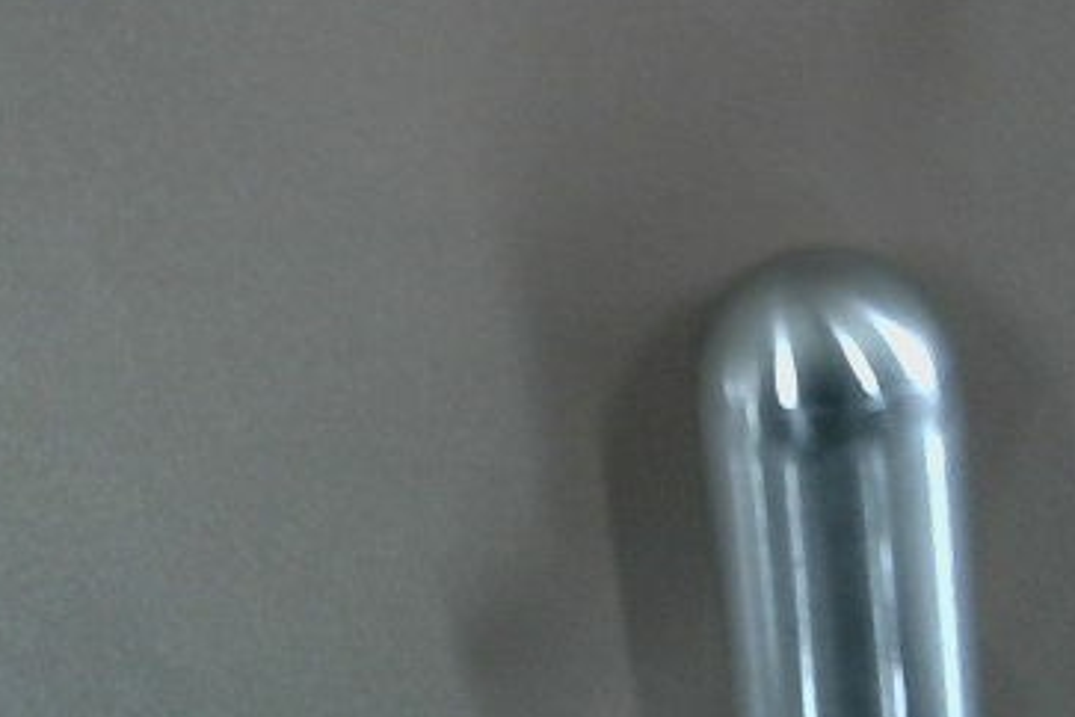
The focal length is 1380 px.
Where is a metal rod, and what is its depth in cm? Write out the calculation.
Pixel: (830, 380)
Endpoints: (728, 590), (971, 573)
Span in pixels = √((971 − 728)² + (590 − 573)²) = 244 px
Actual span ≈ 2.5 cm
Depth = focal length × actual span ÷ span in pixels = 1380 × 2.5 ÷ 244 = 14.1 cm
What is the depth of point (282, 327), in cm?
13.9
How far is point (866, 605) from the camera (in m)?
0.135
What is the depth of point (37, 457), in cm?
14.5
